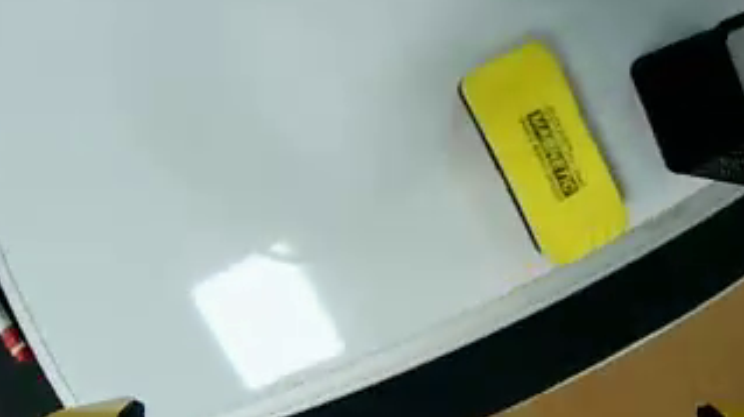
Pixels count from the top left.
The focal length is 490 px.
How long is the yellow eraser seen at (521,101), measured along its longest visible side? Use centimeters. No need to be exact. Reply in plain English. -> Roughly 11 cm.
